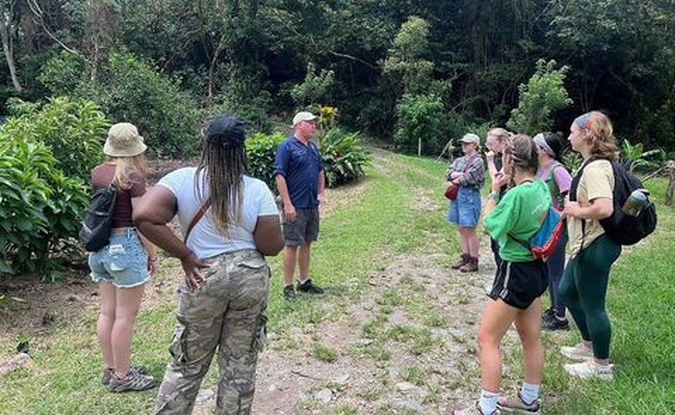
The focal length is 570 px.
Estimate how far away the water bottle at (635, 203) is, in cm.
340.8
